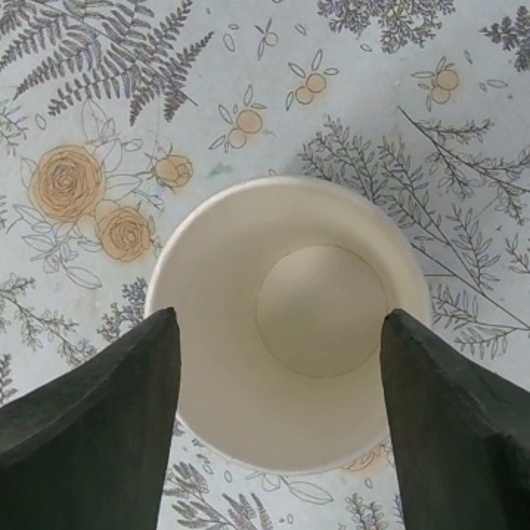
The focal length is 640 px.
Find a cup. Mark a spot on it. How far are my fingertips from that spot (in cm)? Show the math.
Where the fingertips would meet: pixel (278, 323), depth ~ 14.9 cm
Cup: pixel (287, 267), depth ~ 30.2 cm
Ahead = object depth - fingertip depth = 30.2 - 14.9 = 15.3 cm
Right of the fingertips ~ 0.3 cm
Down from the fingertips ~ -0.8 cm
Distance = sqrt(ahead**2 + right**2 + down**2) = sqrt(15.3**2 + 0.3**2 + (-0.8)**2) = 15.3 cm
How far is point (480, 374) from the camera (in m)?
0.103
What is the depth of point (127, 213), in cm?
31.8
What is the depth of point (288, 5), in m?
0.310
